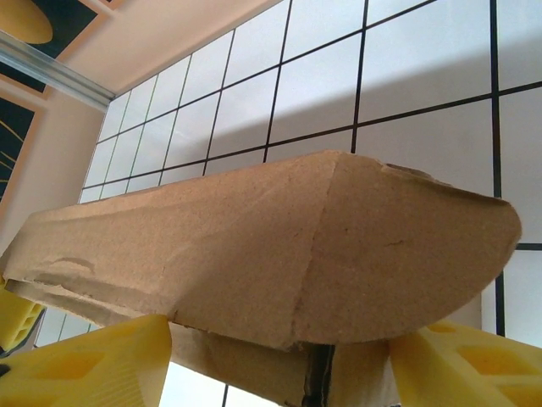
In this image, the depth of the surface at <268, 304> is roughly 0.07 meters.
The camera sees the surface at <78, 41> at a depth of 0.61 meters.
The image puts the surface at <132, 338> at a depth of 0.07 meters.
